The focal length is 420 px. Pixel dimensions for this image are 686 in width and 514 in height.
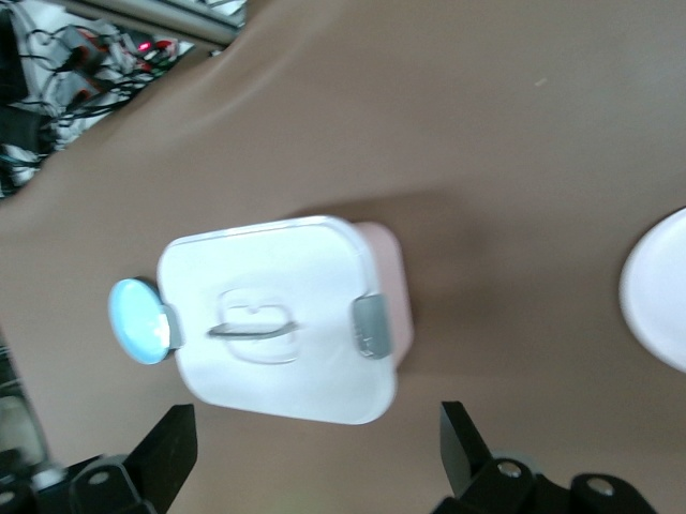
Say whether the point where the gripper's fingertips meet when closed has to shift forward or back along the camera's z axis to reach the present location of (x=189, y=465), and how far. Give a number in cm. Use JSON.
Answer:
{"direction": "back", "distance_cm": 2.3}

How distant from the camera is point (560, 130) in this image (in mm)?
436

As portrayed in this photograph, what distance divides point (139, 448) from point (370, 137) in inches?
18.86

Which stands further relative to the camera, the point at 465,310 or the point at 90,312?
the point at 90,312

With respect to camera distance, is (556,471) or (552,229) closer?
(552,229)

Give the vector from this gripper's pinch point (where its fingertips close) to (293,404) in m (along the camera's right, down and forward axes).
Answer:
(-0.052, 0.116, 0.335)

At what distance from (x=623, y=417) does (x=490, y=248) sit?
0.240 m

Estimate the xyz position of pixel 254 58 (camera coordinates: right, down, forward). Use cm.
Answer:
(-13.1, -28.9, 59.4)

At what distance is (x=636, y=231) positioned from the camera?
16.64 inches

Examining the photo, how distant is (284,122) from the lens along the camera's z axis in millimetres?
593

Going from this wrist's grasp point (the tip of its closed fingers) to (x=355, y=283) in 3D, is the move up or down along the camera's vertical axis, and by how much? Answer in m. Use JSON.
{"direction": "up", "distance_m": 0.035}

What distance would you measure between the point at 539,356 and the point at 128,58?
78.7 centimetres

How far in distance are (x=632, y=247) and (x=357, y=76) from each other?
1.227 ft

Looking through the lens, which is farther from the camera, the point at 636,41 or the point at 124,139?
the point at 124,139

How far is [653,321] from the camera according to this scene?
42.2 centimetres

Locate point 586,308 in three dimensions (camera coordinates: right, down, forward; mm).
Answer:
(269, 56, 460)

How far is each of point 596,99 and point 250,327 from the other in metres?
0.451

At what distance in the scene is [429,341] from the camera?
55.9cm

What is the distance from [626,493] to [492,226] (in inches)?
16.61

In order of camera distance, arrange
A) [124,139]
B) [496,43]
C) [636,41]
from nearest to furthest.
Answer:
[636,41], [496,43], [124,139]

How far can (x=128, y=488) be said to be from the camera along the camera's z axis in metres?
0.099

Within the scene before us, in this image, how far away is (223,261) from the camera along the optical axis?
1.641ft

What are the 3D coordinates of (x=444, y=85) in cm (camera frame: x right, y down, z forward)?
(11.5, -20.2, 48.1)

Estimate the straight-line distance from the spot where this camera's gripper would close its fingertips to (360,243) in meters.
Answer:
0.262

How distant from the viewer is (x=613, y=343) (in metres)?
0.454

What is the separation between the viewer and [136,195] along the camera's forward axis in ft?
2.576

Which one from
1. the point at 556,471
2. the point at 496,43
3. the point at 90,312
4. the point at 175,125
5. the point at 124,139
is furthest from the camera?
the point at 90,312
